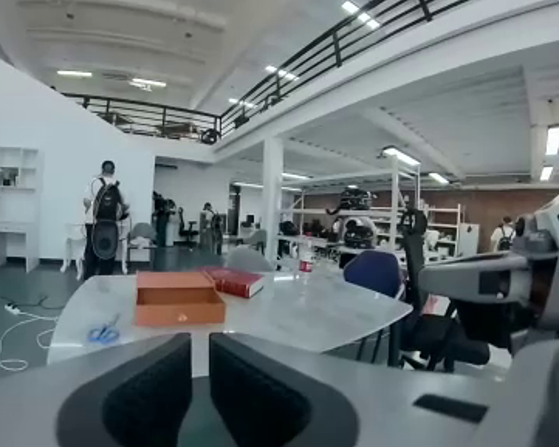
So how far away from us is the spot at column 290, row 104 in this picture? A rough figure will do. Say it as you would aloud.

three hundred twenty-nine centimetres

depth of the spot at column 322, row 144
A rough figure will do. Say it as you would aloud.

five hundred seven centimetres

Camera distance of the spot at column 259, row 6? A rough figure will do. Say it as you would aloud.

four hundred two centimetres

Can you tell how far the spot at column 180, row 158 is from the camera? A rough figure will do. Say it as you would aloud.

five hundred thirteen centimetres

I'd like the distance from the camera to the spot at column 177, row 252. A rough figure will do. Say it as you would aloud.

five hundred eleven centimetres

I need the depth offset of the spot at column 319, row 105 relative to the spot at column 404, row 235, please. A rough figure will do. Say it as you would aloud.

one hundred sixty-five centimetres

